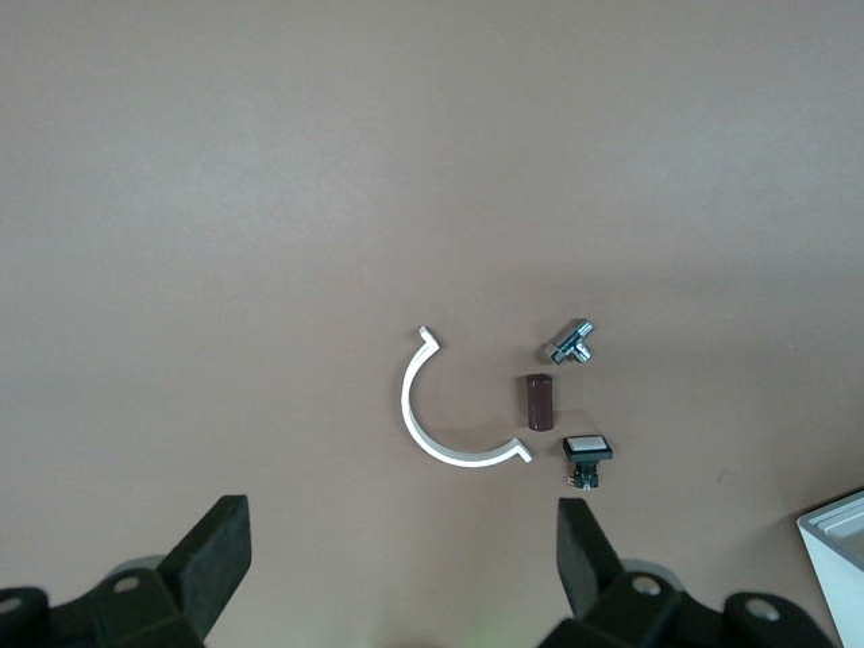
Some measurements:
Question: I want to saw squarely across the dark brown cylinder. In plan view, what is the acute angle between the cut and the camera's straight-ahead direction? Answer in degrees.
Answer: 88°

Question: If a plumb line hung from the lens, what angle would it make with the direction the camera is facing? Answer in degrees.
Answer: 10°

